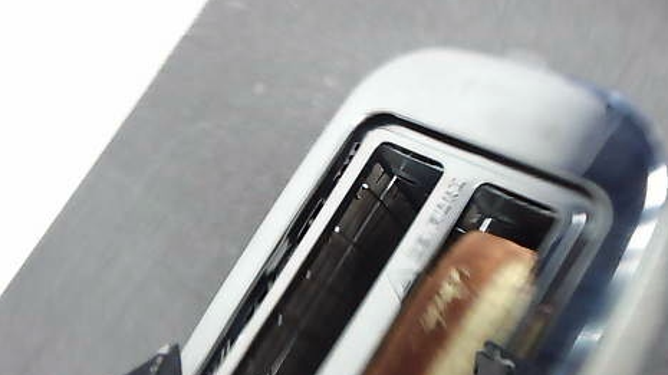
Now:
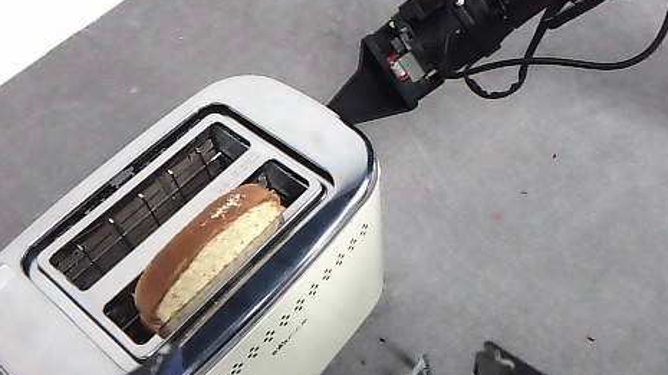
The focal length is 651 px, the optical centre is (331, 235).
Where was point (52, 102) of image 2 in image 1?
[178, 128]
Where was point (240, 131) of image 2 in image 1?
[421, 147]
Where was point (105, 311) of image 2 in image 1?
out of view
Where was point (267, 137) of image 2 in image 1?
[465, 146]
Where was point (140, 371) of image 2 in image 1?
on the gripper
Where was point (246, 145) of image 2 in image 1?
[436, 167]
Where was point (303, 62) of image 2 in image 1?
out of view
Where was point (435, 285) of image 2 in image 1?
out of view
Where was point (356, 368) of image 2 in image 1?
out of view
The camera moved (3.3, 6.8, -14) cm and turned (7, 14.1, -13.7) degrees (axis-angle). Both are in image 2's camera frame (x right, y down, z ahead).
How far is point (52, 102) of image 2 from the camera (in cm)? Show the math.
In image 1: (178, 128)
Lens distortion: small
Corrected for the turn = (178, 128) rotated by (-7, -14.1, 13.7) degrees = (24, 147)
Disparity in y = 147 − 102 = 45 px
Pixels from centre = 147 − 235 = -88 px
Depth = (focal length × move down − pixels from centre × move ahead) ÷ disparity = (651 × 6.8 − (-88) × (-14)) ÷ 45 = (4426.8 − 1232) ÷ 45 = 3194.8 ÷ 45 = 71.0 cm
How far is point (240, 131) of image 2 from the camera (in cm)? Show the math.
In image 1: (421, 147)
Lens distortion: small
Corrected for the turn = (421, 147) rotated by (-7, -14.1, 13.7) degrees = (270, 231)
Disparity in y = 231 − 131 = 100 px
Pixels from centre = 231 − 235 = -4 px
Depth = (focal length × move down − pixels from centre × move ahead) ÷ disparity = (651 × 6.8 − (-4) × (-14)) ÷ 100 = (4426.8 − 56) ÷ 100 = 4370.8 ÷ 100 = 43.7 cm
